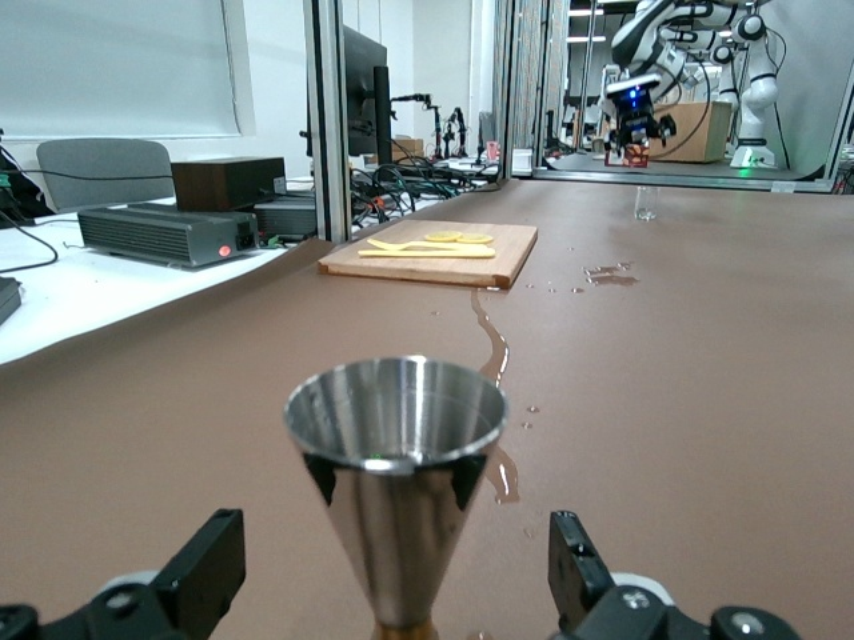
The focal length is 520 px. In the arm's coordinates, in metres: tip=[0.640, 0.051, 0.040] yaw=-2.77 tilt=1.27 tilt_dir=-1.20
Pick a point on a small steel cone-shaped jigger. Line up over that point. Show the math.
Small steel cone-shaped jigger: pixel (395, 434)
Where the gripper would land: (404, 634)
Gap right in the picture ≈ 0.002 m
Gap up in the picture ≈ -0.022 m, ignoring height (the point only appears above the landing spot because of the viewpoint)
Picture right, in the arm's axes = (cos(yaw), sin(yaw)) = (cos(-2.77), sin(-2.77)) = (-0.932, -0.363)
Picture up, in the arm's axes = (-sin(yaw), cos(yaw)) = (0.363, -0.932)
Move = gap right * picture right + gap up * picture up = 0.002 * (-0.932, -0.363) + (-0.022) * (0.363, -0.932) = (-0.010, 0.020) m
Goal = tip + move = (0.640, 0.051) + (-0.010, 0.020) = (0.630, 0.071) m
Length of the move = sqrt((-0.010)^2 + 0.020^2) = 0.022 m
Lined up before the move (within 0.02 m)? 0.022 >= 0.02, so no
